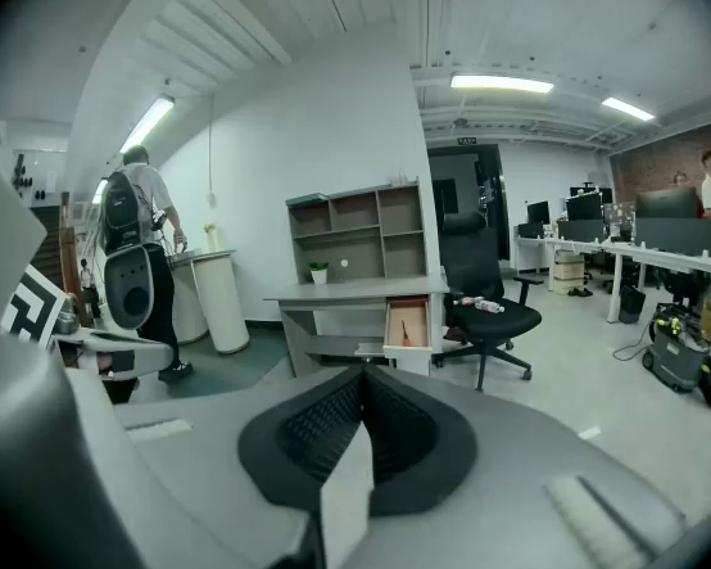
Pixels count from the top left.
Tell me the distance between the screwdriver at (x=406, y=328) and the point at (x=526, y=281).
The 3D distance between the screwdriver at (x=406, y=328) and the point at (x=526, y=281) comes to 92.2 cm.

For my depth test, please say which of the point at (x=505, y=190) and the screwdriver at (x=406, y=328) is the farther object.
Of the two, the point at (x=505, y=190) and the screwdriver at (x=406, y=328), the farther is the point at (x=505, y=190).

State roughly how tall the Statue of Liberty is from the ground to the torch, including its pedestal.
It stands about 93 metres (305 feet) tall from the ground to the torch.

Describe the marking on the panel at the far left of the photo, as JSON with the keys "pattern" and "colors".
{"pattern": "blocky geometric shapes", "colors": ["black", "white"]}

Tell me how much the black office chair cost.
The photo can't show what the chair cost, so I can't tell.

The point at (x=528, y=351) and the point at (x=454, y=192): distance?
The 3D distance between the point at (x=528, y=351) and the point at (x=454, y=192) comes to 350.7 cm.

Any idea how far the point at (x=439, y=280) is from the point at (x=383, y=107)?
The real-world distance between the point at (x=439, y=280) and the point at (x=383, y=107) is approximately 123.1 cm.

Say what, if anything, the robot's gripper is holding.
No gripper can be clearly made out in the photo, so I can't see it holding anything.

